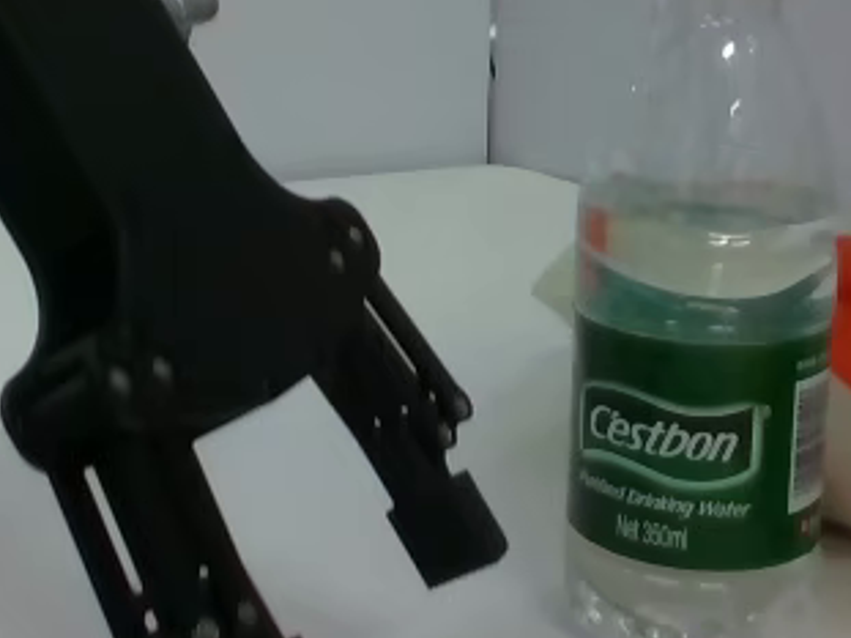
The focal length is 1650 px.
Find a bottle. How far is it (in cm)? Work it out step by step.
Position in the image: (707, 198)
Edge pixels: (579, 285), (833, 294)
Span in pixels = √((833 − 579)² + (294 − 285)²) = 254 px
Real span ≈ 5.6 cm
Depth = focal length × real span ÷ span in pixels = 1650 × 5.6 ÷ 254 = 36.4 cm
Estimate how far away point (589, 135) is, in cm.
94.8
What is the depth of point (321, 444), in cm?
53.3
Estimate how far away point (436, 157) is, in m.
1.008
